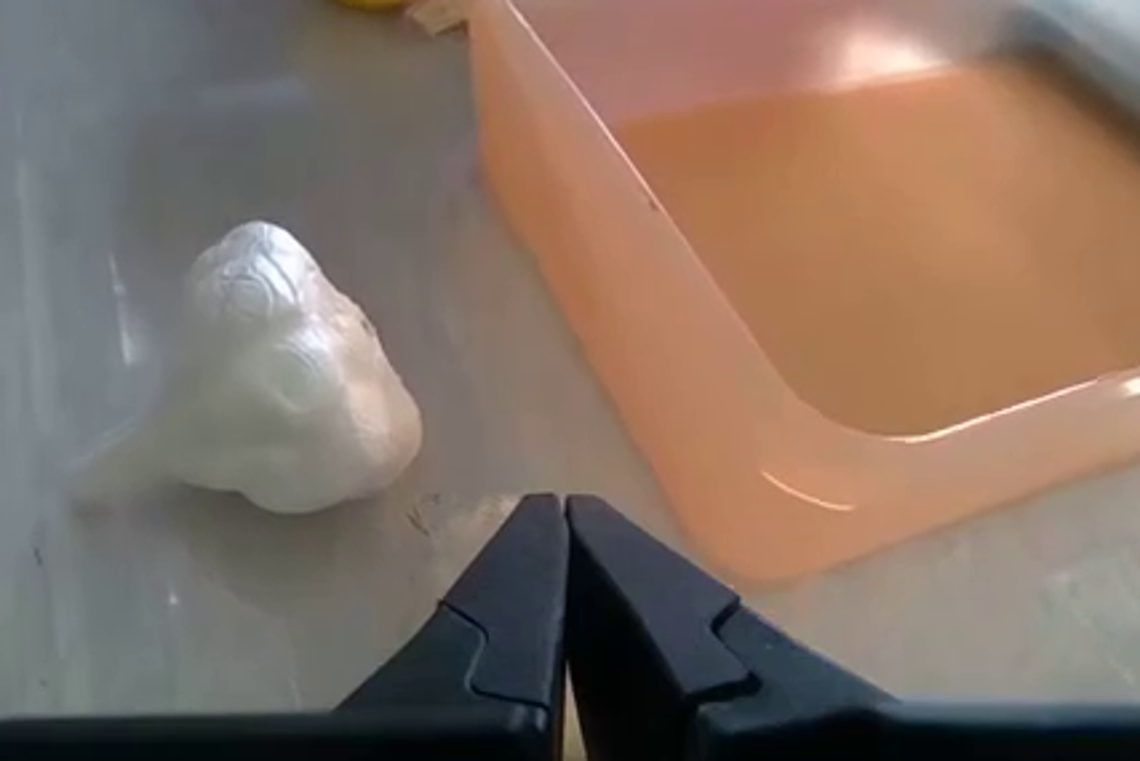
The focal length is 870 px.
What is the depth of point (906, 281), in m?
0.264
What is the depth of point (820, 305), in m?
0.254
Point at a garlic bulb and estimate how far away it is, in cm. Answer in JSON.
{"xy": [265, 396], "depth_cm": 16.1}
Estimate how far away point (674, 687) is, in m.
0.063
